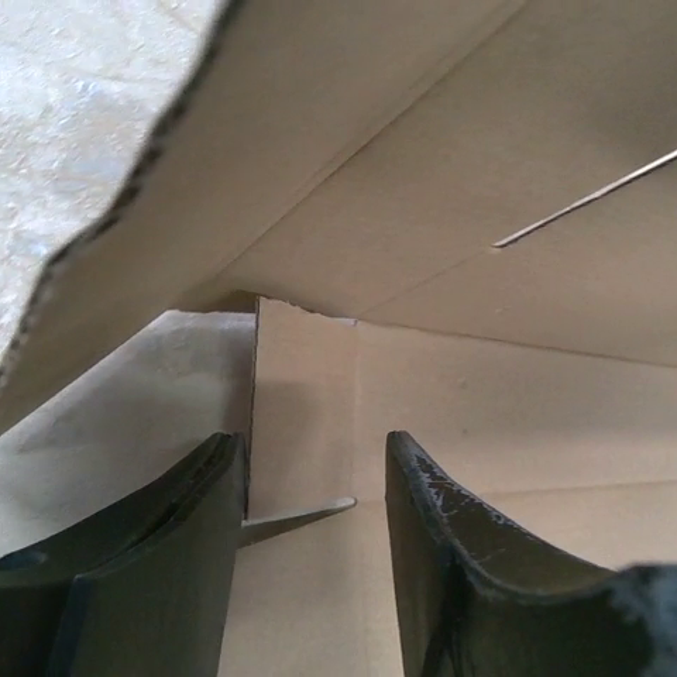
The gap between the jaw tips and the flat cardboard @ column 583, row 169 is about 9 cm.
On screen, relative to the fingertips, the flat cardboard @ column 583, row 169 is higher.
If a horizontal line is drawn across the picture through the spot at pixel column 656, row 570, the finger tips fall above it.
